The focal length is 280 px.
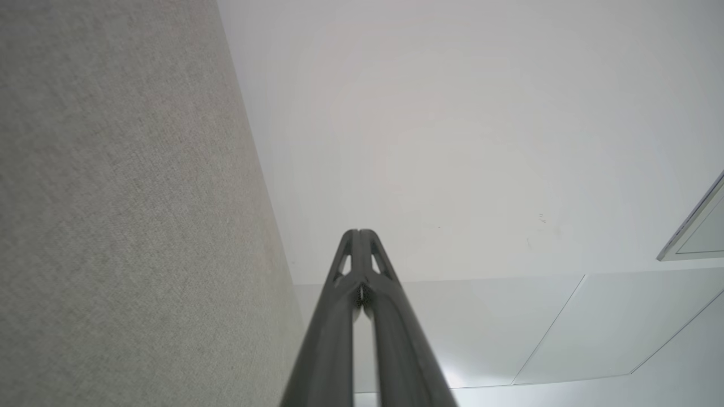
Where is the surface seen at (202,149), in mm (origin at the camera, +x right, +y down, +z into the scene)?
(-139, -40, 246)

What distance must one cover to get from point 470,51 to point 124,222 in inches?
18.94

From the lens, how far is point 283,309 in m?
0.435

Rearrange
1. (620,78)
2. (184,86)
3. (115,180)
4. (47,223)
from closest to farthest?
(47,223) → (115,180) → (184,86) → (620,78)

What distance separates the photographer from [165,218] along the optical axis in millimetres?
198

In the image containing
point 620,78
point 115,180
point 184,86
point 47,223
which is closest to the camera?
point 47,223

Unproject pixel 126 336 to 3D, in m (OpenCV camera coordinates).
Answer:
(-0.141, 0.087, 0.163)

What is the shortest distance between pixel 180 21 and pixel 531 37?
1.552ft

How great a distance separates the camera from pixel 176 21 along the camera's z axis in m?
0.224

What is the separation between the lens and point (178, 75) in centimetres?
22.1

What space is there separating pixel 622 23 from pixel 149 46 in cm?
61.5

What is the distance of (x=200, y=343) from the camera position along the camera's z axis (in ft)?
0.753

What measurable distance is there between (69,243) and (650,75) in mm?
738

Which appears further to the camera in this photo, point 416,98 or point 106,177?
point 416,98

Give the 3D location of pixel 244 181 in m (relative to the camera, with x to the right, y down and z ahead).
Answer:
(-0.132, -0.015, 0.323)

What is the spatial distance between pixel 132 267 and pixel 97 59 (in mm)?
124

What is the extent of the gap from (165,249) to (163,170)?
0.057 meters

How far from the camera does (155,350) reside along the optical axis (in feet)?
0.603

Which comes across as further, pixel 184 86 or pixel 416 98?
pixel 416 98

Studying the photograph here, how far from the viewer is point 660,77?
433 millimetres

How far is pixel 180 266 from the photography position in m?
0.210

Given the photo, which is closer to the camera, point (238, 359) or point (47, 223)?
point (47, 223)

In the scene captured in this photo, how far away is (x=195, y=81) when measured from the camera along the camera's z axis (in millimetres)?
246
